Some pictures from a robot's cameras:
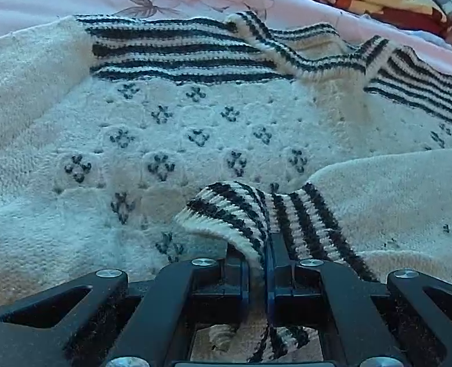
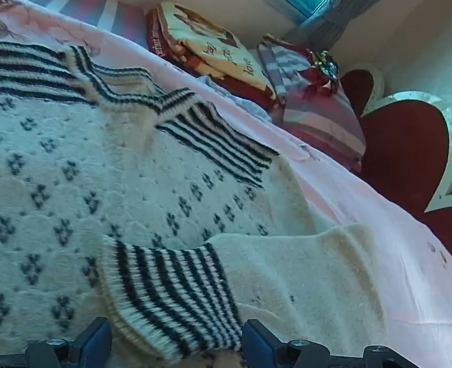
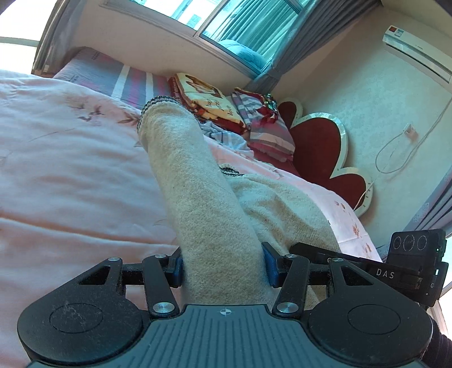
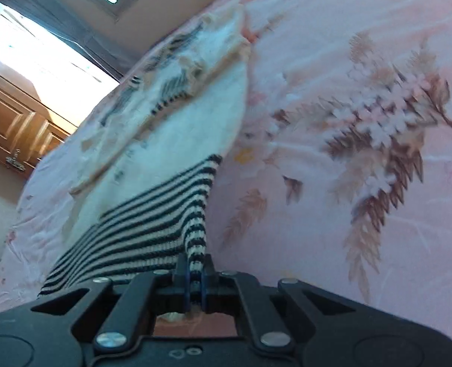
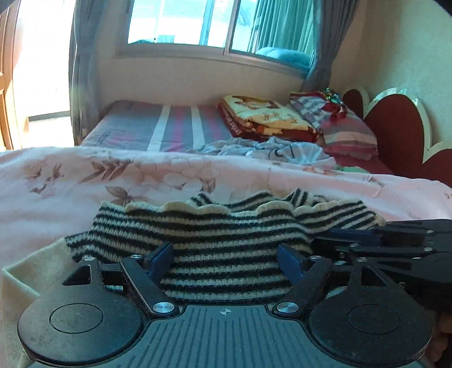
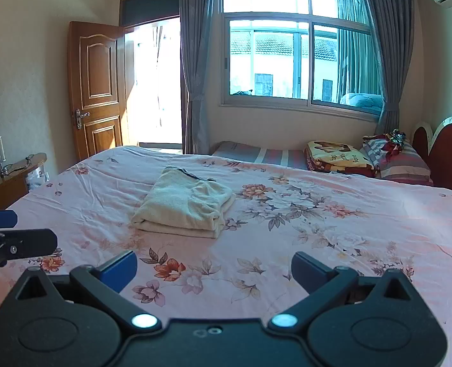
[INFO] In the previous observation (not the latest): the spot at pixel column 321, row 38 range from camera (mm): 1240
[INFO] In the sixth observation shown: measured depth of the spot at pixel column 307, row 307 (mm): 62
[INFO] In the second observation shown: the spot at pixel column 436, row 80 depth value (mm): 1596
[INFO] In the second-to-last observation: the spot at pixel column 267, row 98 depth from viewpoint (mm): 1585
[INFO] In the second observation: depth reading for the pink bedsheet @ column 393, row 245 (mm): 526
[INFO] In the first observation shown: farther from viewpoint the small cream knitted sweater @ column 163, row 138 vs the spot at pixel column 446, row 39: spot at pixel column 446, row 39
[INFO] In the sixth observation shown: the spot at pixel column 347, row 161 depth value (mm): 1536
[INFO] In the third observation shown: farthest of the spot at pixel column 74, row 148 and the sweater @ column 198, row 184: spot at pixel column 74, row 148
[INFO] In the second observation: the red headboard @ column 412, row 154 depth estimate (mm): 1505
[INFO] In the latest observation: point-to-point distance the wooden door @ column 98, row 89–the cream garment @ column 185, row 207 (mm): 2223
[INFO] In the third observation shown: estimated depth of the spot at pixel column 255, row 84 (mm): 1828
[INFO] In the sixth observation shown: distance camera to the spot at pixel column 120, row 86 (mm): 2364
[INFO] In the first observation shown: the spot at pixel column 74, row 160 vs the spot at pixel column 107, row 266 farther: spot at pixel column 74, row 160
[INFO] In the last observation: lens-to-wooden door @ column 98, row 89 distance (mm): 2071
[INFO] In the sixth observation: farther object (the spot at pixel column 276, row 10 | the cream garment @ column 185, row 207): spot at pixel column 276, row 10
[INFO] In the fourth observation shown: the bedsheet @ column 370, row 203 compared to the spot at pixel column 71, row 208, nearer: bedsheet @ column 370, row 203
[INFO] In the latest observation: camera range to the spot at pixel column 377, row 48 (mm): 1613
